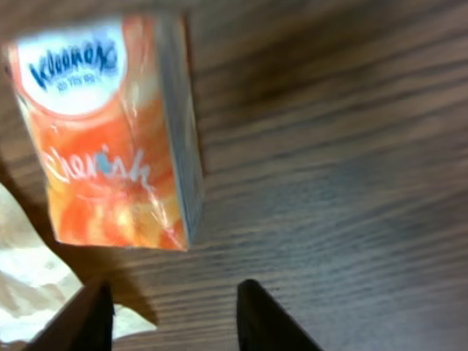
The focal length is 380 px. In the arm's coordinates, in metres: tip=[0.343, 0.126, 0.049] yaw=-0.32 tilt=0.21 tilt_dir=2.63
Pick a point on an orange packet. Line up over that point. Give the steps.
Orange packet: at (100, 77)
Where the gripper would land: (213, 196)
Error right in the picture ≈ -0.028 m
Error up in the picture ≈ 0.050 m
Picture right, in the arm's axes = (cos(yaw), sin(yaw)) = (cos(-0.32), sin(-0.32)) = (0.949, -0.315)
Picture up, in the arm's axes = (-sin(yaw), cos(yaw)) = (0.315, 0.949)
Move = error right · picture right + error up · picture up = -0.028 · (0.949, -0.315) + 0.050 · (0.315, 0.949) = (-0.011, 0.056) m
Goal = tip + move = (0.343, 0.126) + (-0.011, 0.056) = (0.332, 0.182) m
Length of the move = √((-0.011)² + 0.056²) = 0.057 m
Lined up already (within 0.02 m)? 0.057 ≥ 0.02, so no
